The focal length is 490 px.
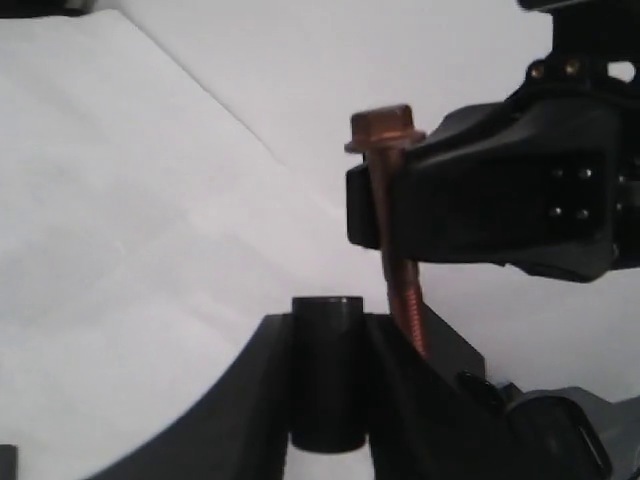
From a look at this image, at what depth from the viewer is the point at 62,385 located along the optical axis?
35.1cm

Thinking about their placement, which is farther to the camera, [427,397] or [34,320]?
[34,320]

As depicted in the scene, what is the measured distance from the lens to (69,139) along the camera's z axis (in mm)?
518

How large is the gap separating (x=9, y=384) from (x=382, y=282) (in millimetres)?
510

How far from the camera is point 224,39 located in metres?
0.740

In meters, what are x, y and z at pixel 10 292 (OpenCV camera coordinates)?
(-0.230, 0.055, 0.370)

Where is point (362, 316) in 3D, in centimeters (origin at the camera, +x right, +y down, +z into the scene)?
(0.9, 2.2, 11.1)

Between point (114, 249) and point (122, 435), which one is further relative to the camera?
point (114, 249)

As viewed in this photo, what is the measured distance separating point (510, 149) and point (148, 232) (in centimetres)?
43.6

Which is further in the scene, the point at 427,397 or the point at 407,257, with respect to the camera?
the point at 407,257

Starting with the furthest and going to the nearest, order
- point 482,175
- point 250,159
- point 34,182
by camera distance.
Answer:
point 250,159, point 34,182, point 482,175

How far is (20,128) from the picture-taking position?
0.485m

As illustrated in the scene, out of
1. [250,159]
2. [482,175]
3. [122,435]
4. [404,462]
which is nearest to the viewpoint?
[404,462]

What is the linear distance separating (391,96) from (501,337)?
422mm

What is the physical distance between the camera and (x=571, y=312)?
74.5 centimetres

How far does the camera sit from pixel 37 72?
1.829 ft

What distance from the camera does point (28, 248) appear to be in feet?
1.328

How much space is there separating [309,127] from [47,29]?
36.4cm

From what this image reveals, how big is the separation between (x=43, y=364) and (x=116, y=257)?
0.123m

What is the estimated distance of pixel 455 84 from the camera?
66.4 cm

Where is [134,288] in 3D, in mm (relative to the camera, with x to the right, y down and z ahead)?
(-166, 62, 444)

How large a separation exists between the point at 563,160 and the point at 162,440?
118mm

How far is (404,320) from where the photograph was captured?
133 millimetres
